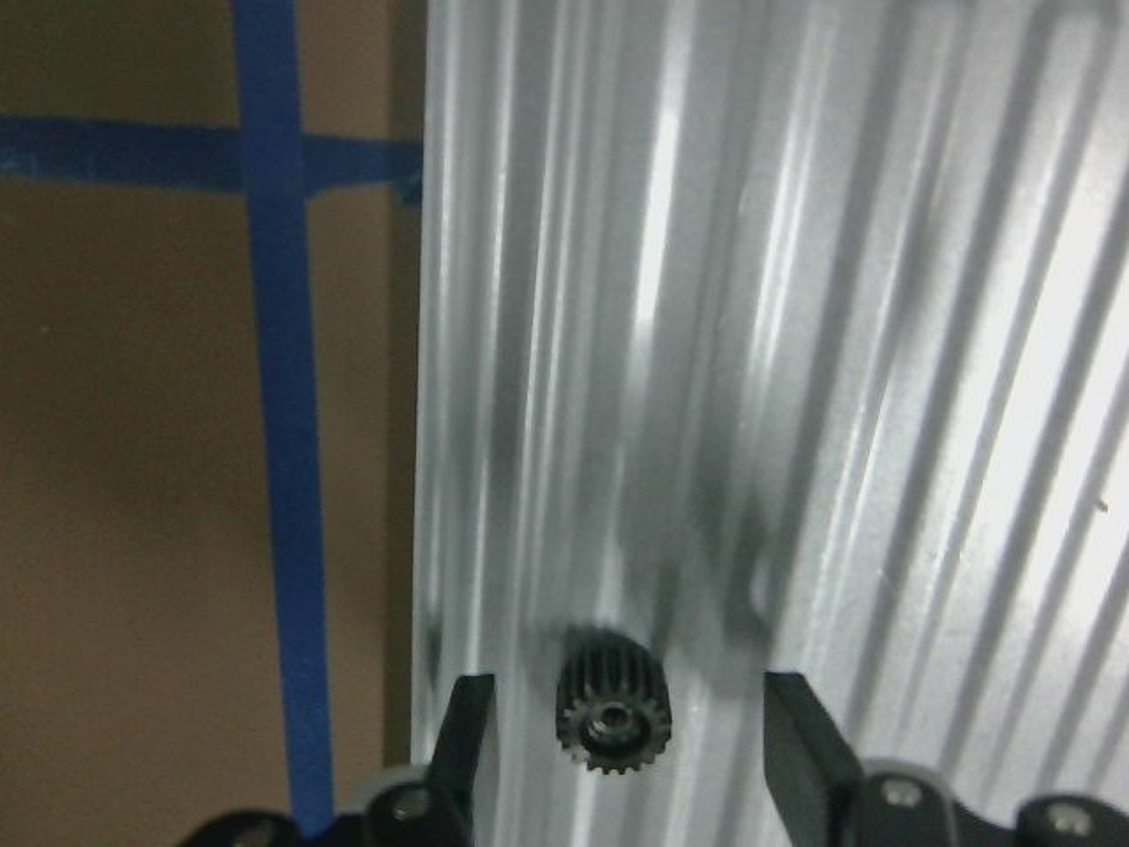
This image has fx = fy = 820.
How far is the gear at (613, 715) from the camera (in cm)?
14.5
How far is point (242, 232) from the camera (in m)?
0.134
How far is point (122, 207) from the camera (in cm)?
13.4
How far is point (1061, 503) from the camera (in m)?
0.142
